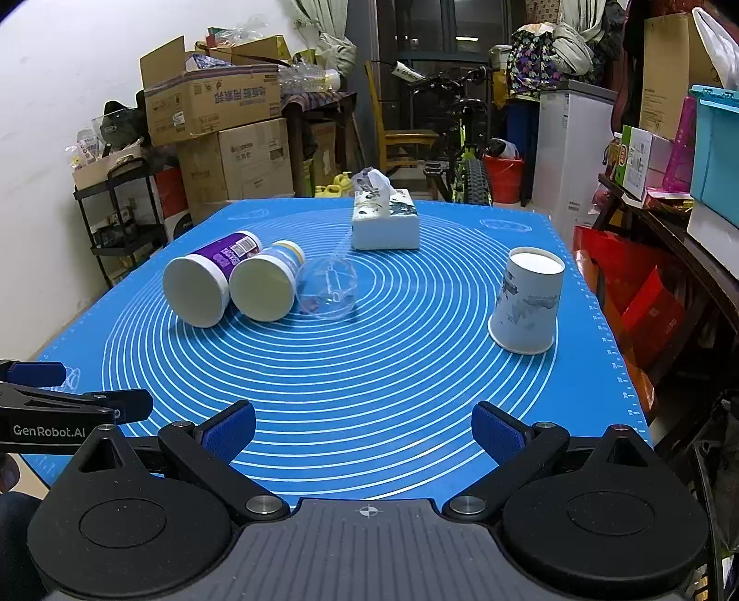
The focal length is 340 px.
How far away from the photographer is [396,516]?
54 millimetres

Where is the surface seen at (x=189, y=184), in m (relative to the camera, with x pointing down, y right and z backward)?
(-0.522, -0.650, -1.074)

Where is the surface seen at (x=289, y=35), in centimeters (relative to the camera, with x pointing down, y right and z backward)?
(-173.4, -45.7, -148.1)

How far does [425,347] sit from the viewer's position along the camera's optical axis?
0.984 ft

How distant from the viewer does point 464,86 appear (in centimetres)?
122.7

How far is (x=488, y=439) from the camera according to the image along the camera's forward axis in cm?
11.7

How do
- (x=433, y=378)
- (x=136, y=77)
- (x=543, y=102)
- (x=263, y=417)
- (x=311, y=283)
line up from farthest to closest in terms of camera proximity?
(x=543, y=102) > (x=136, y=77) > (x=311, y=283) > (x=433, y=378) > (x=263, y=417)

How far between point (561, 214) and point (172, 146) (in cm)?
161.6

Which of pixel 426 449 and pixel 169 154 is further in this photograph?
pixel 169 154

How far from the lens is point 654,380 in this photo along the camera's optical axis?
539mm

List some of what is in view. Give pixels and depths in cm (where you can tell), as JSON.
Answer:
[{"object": "white paper cup", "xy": [527, 303], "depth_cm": 26.3}, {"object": "blue mat", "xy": [370, 370], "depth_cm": 28.1}, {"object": "tissue box", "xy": [386, 224], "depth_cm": 43.6}, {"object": "dark side table", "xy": [670, 241]}]

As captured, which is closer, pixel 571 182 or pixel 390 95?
pixel 571 182

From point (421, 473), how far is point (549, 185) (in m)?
1.65

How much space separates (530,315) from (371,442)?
0.538ft

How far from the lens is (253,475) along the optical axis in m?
0.20

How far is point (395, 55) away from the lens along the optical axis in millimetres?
2186

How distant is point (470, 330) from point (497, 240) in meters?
0.24

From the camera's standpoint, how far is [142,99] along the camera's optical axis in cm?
84.8
